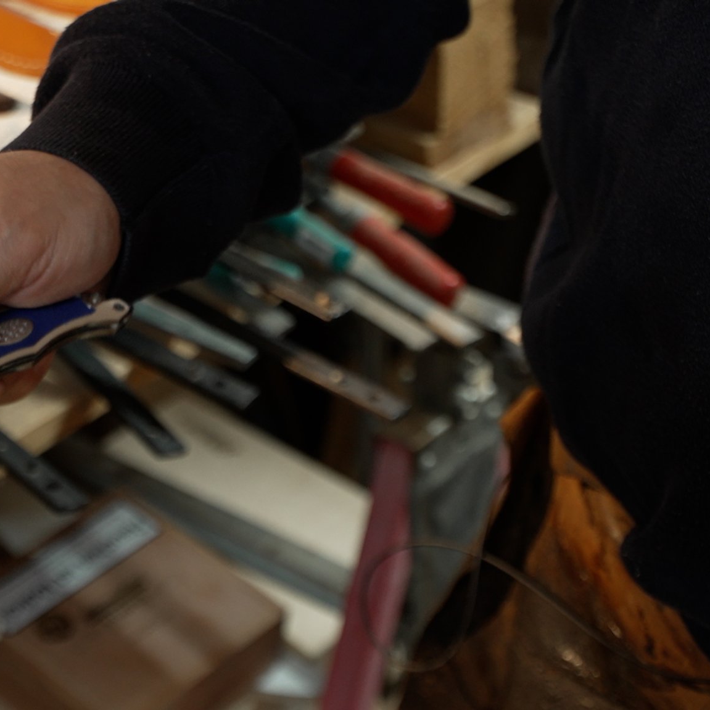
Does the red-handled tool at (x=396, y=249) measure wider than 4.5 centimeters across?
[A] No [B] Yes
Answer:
A
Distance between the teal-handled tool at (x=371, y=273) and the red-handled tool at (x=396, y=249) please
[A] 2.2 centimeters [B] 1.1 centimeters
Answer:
A
